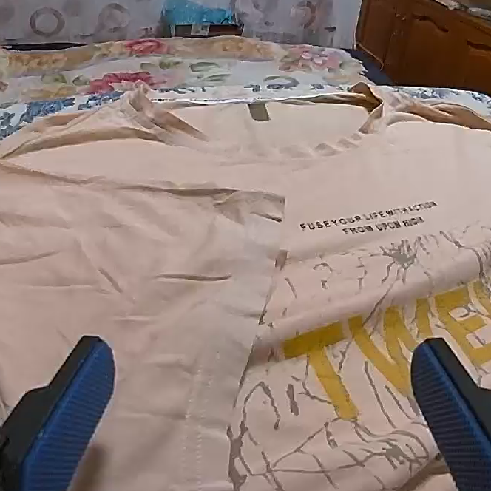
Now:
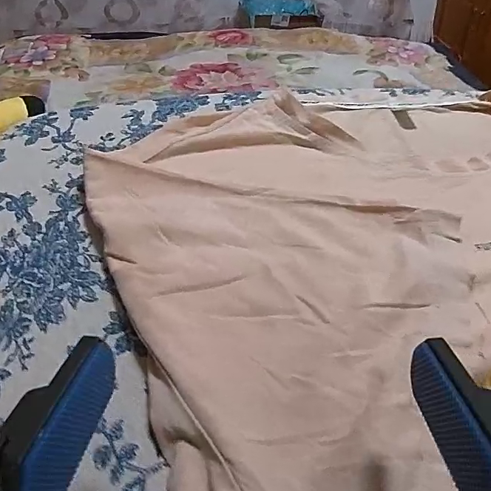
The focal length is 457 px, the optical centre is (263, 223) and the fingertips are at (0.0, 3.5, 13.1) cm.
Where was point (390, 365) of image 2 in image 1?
[165, 328]
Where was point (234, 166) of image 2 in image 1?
[78, 158]
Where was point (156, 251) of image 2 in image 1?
out of view
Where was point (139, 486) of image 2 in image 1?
out of view
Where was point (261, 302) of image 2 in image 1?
[67, 273]
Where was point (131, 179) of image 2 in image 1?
out of view
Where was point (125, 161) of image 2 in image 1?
out of view
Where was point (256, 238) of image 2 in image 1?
[79, 220]
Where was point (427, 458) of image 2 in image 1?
[191, 419]
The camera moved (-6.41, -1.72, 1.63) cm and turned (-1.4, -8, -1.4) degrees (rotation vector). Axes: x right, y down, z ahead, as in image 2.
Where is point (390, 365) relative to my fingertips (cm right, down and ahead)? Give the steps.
Match in image 1: (165, 328)
Lens distortion: large, but it mostly cancels out here
Without the rotation = (165, 328) rotated by (1.4, 8, 1.4) degrees = (228, 313)
Shift in x = 228 - 390 = -162 px
Pixels from centre = 228 - 263 = -35 px
Depth = (focal length * move right - pixels from centre * move ahead) / shift = (457 * (-6.41) - (-35) * 1.63) / (-162) = (-2929.37 - (-57.05)) / (-162) = -2872.32 / (-162) = 17.7 cm
Right of the camera ≈ 5.3 cm
Down from the camera ≈ 5.9 cm
Offset = (right, down, depth) - fingertips = (5.3, 5.9, 17.7) - (0.0, 3.5, 13.1) = (5.3, 2.4, 4.6) cm
Between the fingers? no
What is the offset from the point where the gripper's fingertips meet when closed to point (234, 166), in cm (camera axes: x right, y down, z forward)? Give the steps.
Match in image 1: (78, 158)
Lens distortion: too large to triangulate
Estimated depth ≈ 28.3 cm
Right of the camera = (x - centre x) * depth / focal length = (234 - 263) * 28.3 / 457 = -1.8 cm
Down from the camera = (y - centre y) * depth / focal length = (166 - 223) * 28.3 / 457 = -3.5 cm
Offset = (right, down, depth) - fingertips = (-1.8, -3.5, 28.3) - (0.0, 3.5, 13.1) = (-1.8, -7.0, 15.2) cm
Between the fingers? no
